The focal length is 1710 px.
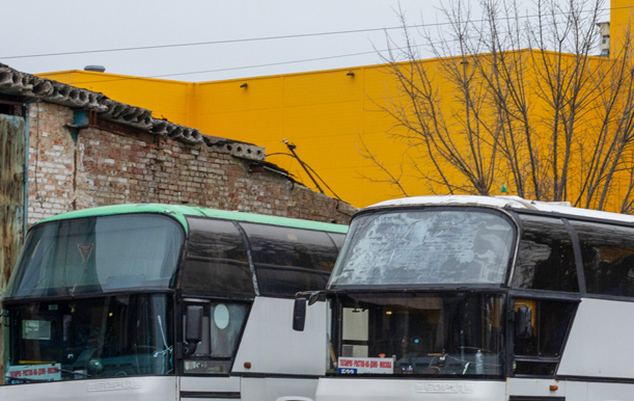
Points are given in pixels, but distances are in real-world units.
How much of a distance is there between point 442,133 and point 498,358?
2124 cm

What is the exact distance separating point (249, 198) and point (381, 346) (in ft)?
31.6

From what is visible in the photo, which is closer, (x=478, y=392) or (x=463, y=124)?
(x=478, y=392)

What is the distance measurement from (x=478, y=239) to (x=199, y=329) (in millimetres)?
3288

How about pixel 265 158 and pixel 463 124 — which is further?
pixel 463 124

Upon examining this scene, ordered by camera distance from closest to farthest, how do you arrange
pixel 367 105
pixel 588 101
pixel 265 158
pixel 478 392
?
pixel 478 392 → pixel 265 158 → pixel 588 101 → pixel 367 105

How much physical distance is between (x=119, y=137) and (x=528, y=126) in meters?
11.6

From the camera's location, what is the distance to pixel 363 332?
673 inches

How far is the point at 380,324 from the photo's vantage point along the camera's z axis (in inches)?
667

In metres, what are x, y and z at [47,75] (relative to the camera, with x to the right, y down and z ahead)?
(-8.81, -4.10, 56.66)

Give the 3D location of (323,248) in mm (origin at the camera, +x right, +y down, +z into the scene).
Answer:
(76, 578, 20509)

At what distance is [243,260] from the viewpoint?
19045mm

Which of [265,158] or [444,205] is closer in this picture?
[444,205]

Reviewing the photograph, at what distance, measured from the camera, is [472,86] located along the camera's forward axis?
120ft

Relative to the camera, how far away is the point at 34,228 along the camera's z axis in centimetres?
1909

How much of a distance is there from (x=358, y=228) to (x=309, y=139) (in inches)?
1462

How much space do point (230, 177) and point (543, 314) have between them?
10.2 metres

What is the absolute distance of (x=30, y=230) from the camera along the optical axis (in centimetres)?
1904

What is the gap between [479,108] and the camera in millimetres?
35097

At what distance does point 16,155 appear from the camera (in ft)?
73.2

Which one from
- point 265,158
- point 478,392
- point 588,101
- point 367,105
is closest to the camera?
point 478,392

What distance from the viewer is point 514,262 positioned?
649 inches

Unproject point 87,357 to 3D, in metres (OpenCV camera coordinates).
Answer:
(-2.38, 1.64, 18.07)
